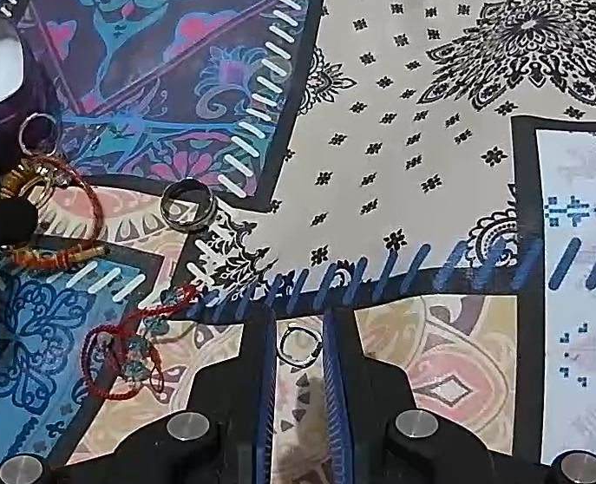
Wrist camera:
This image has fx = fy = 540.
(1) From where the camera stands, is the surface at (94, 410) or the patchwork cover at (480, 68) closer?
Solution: The surface at (94, 410)
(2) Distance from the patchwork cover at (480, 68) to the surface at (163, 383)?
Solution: 16.4 centimetres
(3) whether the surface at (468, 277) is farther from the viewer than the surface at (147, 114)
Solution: No
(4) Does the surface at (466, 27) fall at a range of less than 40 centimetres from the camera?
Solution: Yes
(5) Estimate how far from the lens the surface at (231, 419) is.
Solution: 8.4 centimetres
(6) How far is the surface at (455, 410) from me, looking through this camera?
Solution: 12.2 centimetres
